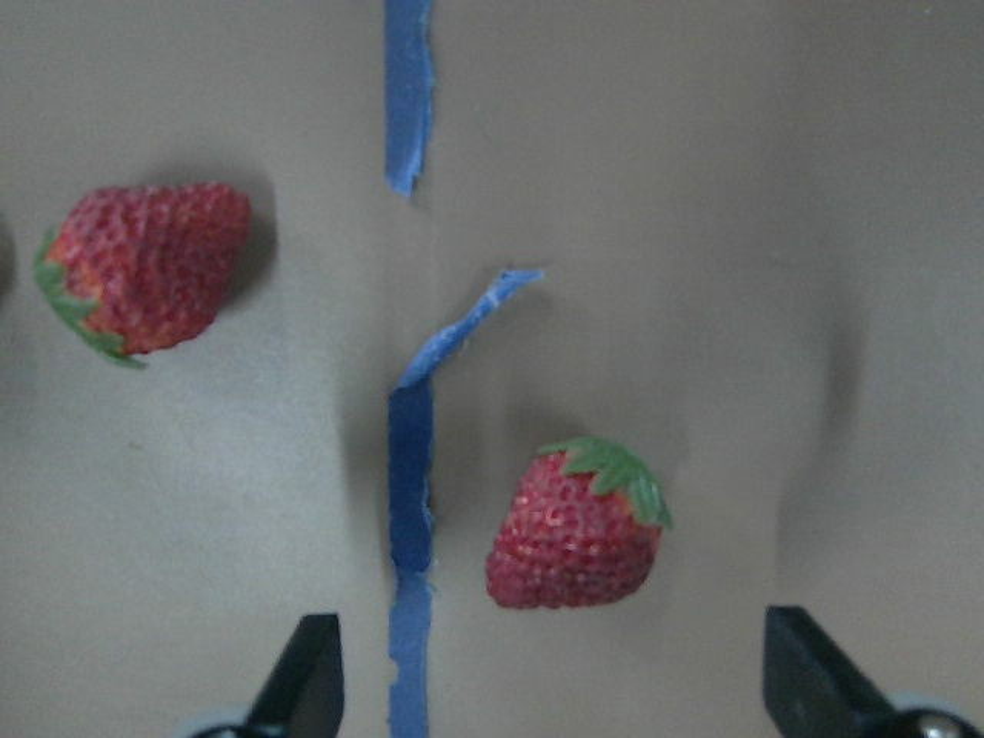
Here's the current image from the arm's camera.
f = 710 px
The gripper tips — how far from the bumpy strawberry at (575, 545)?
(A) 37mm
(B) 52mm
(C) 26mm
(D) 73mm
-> A
